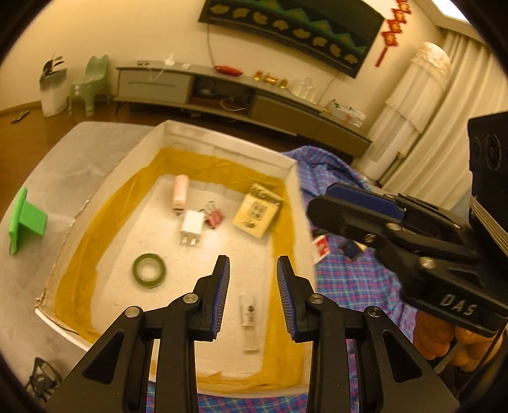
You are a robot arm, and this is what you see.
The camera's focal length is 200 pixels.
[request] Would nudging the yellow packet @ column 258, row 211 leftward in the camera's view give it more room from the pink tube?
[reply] No.
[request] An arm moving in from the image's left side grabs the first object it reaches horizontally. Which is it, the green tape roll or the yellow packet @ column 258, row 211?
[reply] The green tape roll.
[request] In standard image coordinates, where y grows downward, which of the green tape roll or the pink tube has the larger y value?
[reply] The green tape roll.
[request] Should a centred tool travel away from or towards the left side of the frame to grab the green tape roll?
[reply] Towards.
